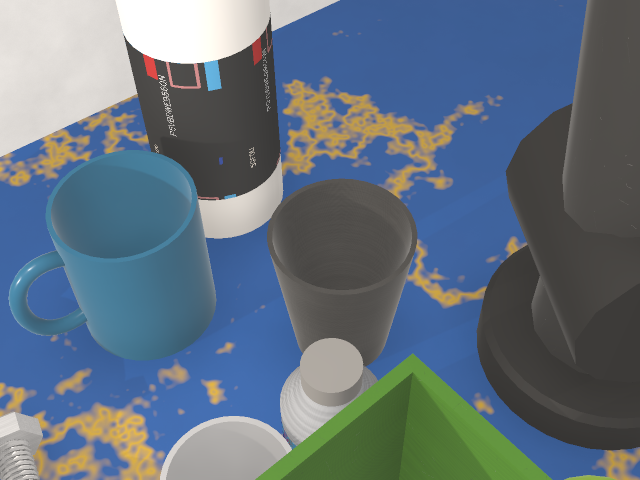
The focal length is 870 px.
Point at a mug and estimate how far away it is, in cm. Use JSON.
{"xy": [121, 223], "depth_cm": 56.2}
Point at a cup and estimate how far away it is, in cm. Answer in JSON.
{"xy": [342, 255], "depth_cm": 54.2}
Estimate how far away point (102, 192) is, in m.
0.54
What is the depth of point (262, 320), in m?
0.56
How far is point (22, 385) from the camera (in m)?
0.53
